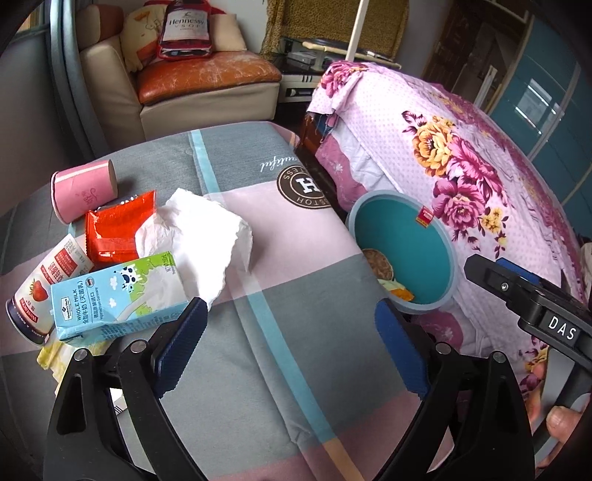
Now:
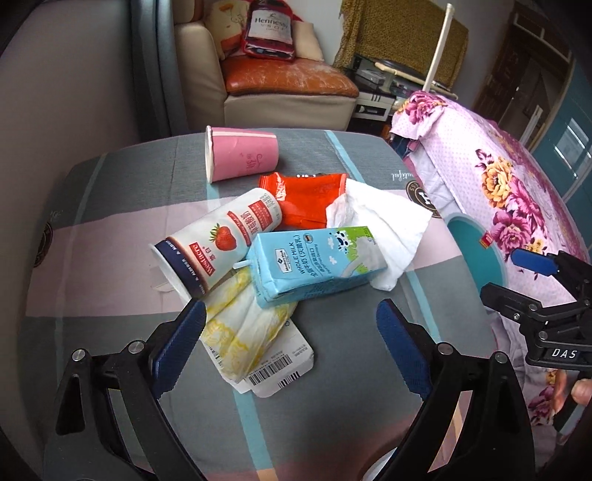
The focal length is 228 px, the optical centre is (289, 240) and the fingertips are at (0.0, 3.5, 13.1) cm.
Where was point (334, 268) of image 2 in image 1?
[111, 312]
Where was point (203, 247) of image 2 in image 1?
[26, 301]
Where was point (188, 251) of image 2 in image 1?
[19, 305]
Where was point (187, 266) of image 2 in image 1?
[20, 317]
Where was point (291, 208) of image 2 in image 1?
[101, 245]
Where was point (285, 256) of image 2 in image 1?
[68, 304]
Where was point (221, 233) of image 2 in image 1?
[35, 287]
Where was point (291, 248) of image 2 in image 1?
[74, 295]
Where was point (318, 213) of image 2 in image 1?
[130, 243]
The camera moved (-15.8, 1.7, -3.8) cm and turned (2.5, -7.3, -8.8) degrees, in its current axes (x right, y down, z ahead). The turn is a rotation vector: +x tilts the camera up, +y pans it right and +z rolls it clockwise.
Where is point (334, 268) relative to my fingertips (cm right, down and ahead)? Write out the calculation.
Same point in image 1: (111, 312)
Lens distortion: too large to triangulate
Estimated depth ≈ 17.5 cm
Right of the camera = (x − centre x) × depth / focal length = (334 − 289) × 17.5 / 228 = 3.5 cm
Down from the camera = (y − centre y) × depth / focal length = (268 − 240) × 17.5 / 228 = 2.1 cm
Offset = (right, down, depth) − fingertips = (3.5, 2.1, 17.5) − (0.0, 3.5, 13.1) = (3.5, -1.4, 4.4) cm
Between the fingers? no
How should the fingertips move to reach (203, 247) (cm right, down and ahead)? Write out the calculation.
Same point in image 1: (26, 301)
Lens distortion: too large to triangulate
Estimated depth ≈ 15.0 cm
Right of the camera ≈ -6.0 cm
Down from the camera ≈ 0.5 cm
Offset = (right, down, depth) − fingertips = (-6.0, 0.5, 15.0) − (0.0, 3.5, 13.1) = (-6.0, -3.0, 1.9) cm
Between the fingers? no
